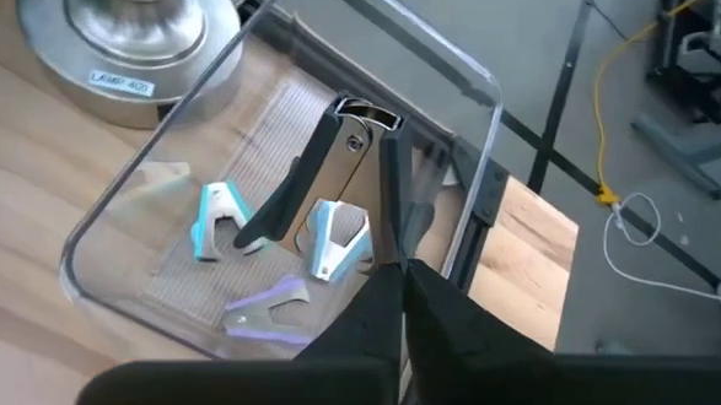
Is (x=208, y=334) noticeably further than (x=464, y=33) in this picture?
No

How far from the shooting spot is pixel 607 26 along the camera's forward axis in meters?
2.168

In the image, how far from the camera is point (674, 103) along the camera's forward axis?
2.222 meters

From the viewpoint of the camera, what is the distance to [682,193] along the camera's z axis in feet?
6.609

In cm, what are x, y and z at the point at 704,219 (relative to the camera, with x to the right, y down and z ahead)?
(179.5, 8.6, 203.0)

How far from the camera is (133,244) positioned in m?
0.249

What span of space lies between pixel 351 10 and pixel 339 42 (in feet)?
0.148

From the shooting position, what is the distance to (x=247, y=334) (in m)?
0.259

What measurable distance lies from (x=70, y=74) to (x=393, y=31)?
205 millimetres

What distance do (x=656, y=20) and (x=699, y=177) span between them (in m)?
1.026

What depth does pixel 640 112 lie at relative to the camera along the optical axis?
2060mm

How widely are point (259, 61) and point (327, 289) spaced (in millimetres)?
187

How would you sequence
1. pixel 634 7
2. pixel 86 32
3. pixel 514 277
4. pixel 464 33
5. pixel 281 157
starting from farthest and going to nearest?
pixel 634 7 > pixel 464 33 > pixel 514 277 > pixel 281 157 > pixel 86 32

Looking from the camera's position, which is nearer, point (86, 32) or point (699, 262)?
point (86, 32)

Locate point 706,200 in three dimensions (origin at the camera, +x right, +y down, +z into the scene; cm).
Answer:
(185.9, -1.0, 208.9)

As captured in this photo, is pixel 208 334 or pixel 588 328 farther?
pixel 588 328

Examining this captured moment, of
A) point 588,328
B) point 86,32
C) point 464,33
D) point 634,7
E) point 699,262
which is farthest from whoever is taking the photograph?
point 634,7

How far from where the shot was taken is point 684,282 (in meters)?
1.819

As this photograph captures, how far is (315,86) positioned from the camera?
13.15 inches

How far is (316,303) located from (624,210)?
1954 millimetres

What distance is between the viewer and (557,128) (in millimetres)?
1753

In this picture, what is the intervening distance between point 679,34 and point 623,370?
2.853 m

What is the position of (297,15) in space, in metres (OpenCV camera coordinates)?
(-0.049, -0.147, 0.313)
